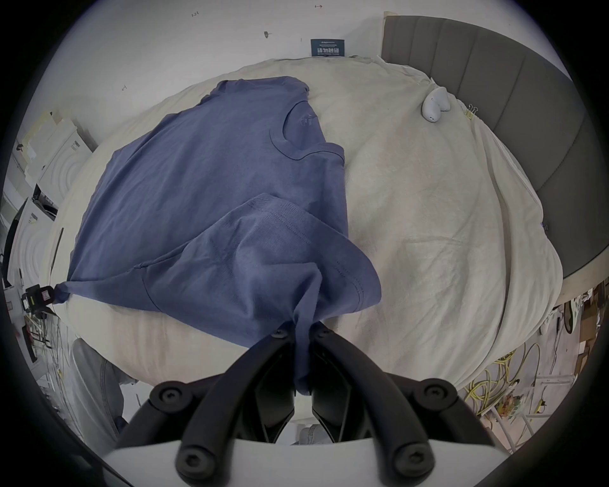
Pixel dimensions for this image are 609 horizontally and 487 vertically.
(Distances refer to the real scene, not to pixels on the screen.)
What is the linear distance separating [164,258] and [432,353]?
0.891 ft

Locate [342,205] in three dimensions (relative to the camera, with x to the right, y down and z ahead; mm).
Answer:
(33, -34, 155)

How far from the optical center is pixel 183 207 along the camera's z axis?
0.615ft

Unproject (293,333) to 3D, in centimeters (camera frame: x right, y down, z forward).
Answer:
(-0.6, 4.8, 9.1)

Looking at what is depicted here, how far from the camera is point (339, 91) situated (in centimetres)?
27.1

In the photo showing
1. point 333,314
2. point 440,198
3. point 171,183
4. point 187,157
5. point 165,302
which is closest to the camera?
point 333,314

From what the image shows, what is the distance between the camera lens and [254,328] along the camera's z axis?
0.127 metres

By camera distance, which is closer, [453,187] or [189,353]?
[189,353]

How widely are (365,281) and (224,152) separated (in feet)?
0.797

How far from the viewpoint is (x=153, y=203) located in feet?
0.634

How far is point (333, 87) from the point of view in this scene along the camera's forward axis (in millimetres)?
282

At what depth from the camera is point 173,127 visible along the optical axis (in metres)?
0.296

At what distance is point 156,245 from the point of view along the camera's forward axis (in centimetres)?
16.8

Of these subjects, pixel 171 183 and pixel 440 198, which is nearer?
pixel 440 198

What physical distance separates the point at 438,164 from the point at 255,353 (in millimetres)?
278

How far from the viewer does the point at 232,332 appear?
0.432 ft

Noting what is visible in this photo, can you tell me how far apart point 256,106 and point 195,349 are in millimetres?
391

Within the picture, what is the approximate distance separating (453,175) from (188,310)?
341mm

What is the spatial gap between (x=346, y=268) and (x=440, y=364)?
4.95 inches

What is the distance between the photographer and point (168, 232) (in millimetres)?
175

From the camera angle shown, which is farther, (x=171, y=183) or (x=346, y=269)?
(x=171, y=183)

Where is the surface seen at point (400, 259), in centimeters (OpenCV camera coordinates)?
(8.2, 1.3, 14.1)

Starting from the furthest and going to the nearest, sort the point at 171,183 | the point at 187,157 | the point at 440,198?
the point at 187,157 → the point at 171,183 → the point at 440,198
